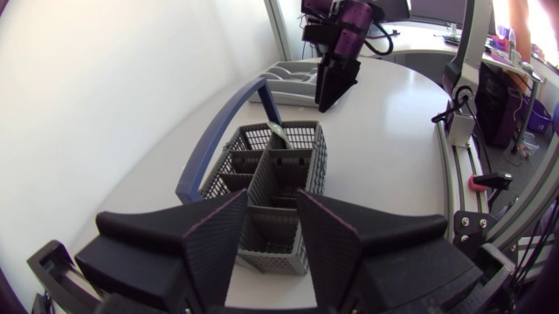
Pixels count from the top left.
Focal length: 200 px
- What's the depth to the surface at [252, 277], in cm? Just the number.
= 25.2
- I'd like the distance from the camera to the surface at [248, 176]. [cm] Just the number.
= 29.7
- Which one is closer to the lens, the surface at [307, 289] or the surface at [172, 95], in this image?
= surface at [307, 289]
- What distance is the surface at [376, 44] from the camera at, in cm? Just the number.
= 95.6
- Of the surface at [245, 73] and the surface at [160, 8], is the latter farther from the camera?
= no
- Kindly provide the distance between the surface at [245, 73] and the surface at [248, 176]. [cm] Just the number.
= 92.1
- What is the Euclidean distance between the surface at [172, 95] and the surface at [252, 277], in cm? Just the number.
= 73.2
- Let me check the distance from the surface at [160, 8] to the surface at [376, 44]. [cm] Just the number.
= 114.3
